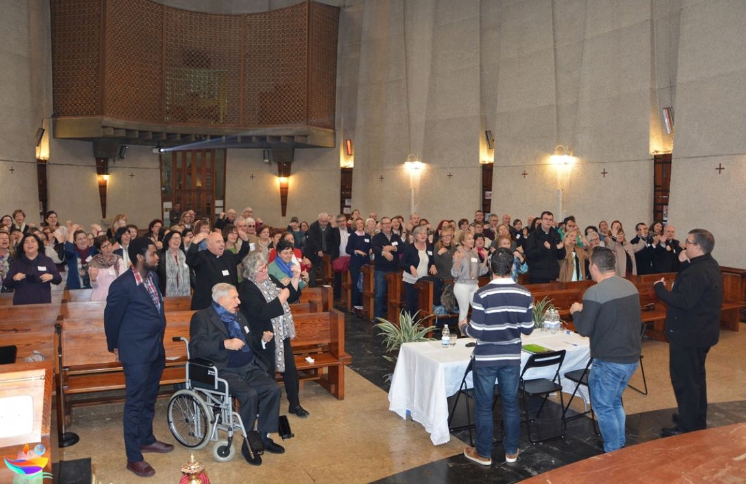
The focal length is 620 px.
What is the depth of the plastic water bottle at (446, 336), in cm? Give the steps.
Endpoints: (445, 324), (445, 346)
Actual span ≈ 18.9 cm
Span in pixels = 346 − 324 = 22 px
Distance = focal length × actual span ÷ span in pixels = 620 × 18.9 ÷ 22 = 532.6 cm
